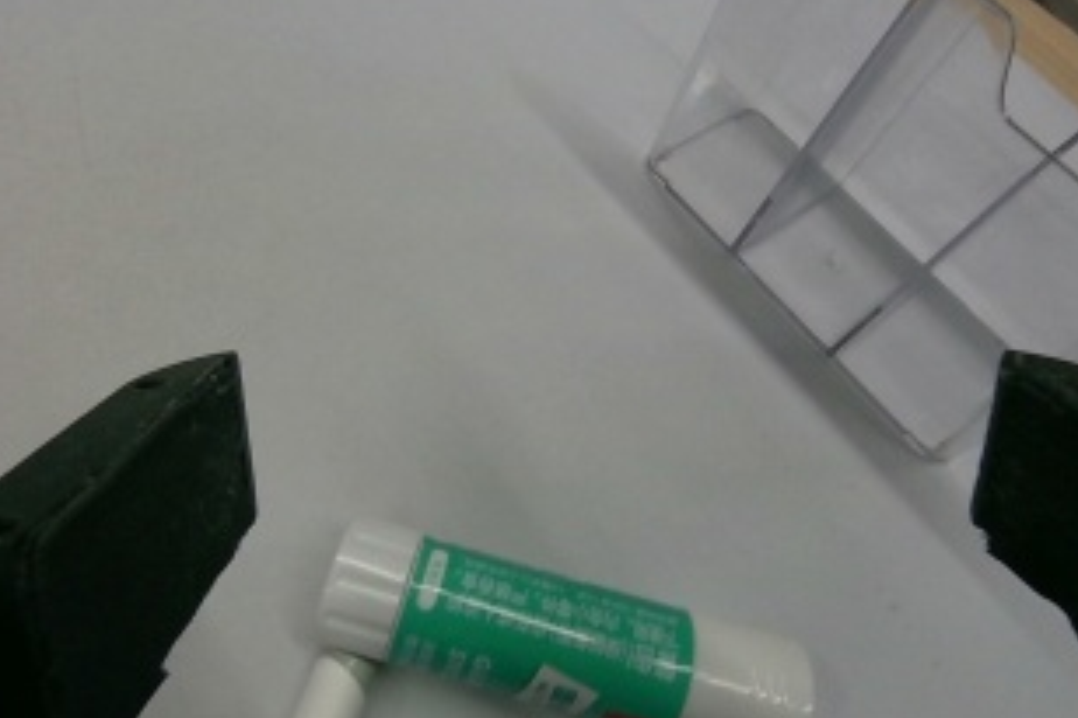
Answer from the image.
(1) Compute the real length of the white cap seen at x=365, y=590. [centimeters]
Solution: 2.5 cm
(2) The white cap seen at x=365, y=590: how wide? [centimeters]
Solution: 1.4 cm
